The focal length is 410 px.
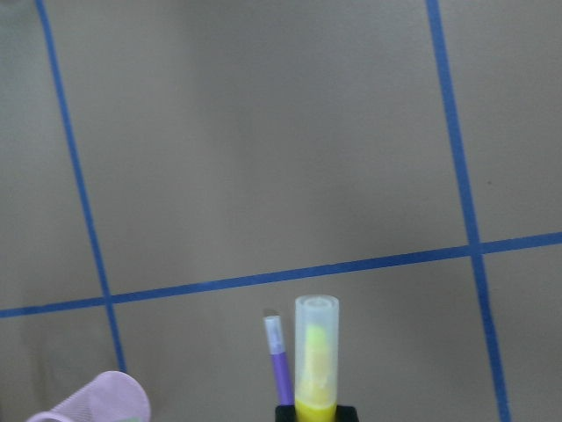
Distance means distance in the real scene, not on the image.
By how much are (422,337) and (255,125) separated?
0.854ft

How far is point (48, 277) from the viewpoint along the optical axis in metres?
0.49

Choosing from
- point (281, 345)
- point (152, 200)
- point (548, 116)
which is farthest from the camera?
point (152, 200)

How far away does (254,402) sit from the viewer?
1.416 feet

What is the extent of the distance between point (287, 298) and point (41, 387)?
1.129ft

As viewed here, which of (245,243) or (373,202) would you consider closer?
(373,202)

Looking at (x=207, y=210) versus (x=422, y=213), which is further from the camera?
(x=207, y=210)

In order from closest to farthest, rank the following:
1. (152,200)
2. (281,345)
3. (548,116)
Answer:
(548,116)
(281,345)
(152,200)

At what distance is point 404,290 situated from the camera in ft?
1.26

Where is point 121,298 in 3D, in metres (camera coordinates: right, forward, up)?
(-0.182, 0.462, -0.101)

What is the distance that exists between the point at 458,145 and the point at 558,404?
0.25 meters

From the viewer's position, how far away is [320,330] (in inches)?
5.83

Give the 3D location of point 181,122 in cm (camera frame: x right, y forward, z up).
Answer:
(-10.5, 42.5, 9.1)

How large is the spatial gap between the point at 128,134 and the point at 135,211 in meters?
0.09

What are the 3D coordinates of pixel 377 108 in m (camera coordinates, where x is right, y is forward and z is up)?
(0.089, 0.376, 0.093)

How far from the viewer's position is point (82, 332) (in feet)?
1.57

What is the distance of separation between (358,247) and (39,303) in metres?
0.39

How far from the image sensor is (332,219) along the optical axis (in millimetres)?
395

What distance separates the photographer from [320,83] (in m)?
0.39

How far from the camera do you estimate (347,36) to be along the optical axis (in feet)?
1.24

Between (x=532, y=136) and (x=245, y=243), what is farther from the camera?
(x=245, y=243)

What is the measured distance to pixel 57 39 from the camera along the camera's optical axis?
0.45 meters

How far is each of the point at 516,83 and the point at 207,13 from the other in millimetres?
296
